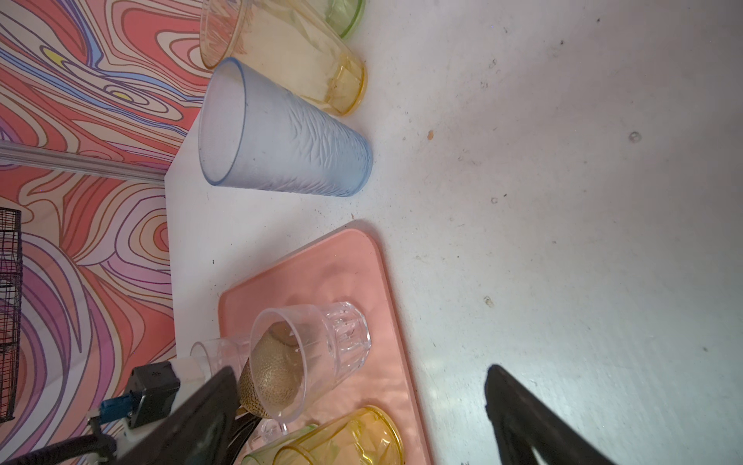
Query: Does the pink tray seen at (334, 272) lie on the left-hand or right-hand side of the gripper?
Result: Should be left.
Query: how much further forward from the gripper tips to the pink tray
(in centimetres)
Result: The pink tray is 19 cm ahead.
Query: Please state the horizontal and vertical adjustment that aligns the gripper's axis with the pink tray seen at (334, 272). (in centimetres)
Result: It's 2 cm left and 9 cm down in the gripper's frame.
